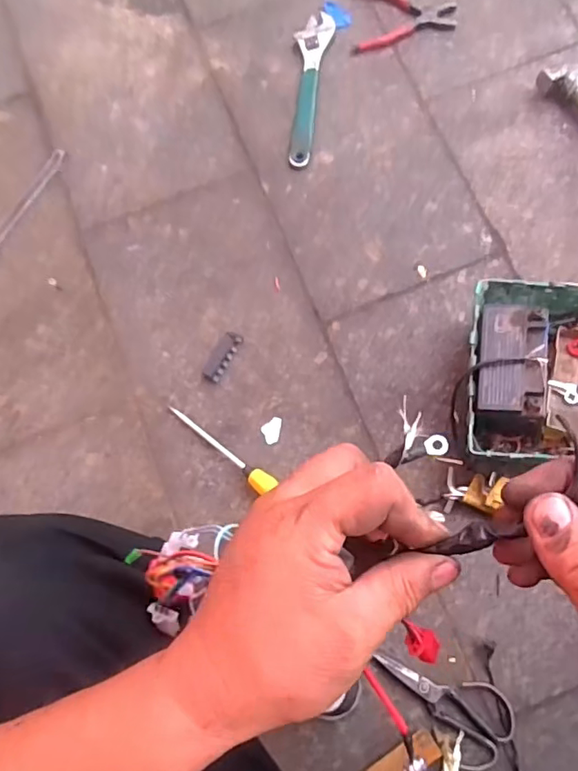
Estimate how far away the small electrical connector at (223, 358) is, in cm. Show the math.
Edge pixels: (236, 333), (206, 382)
Physical size across the view: about 8.6 cm
Apparent size = sqrt((236 - 206)^2 + (382 - 333)^2) = 57 px
Focal length: about 550 px
Depth = focal length * physical size / apparent size = 550 * 8.6 / 57 = 83.0 cm
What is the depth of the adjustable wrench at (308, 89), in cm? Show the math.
Edge pixels: (321, 10), (289, 165)
Physical size across the view: about 26.4 cm
Apparent size = sqrt((321 - 289)^2 + (165 - 10)^2) = 158 px
Depth = focal length * physical size / apparent size = 550 * 26.4 / 158 = 91.9 cm
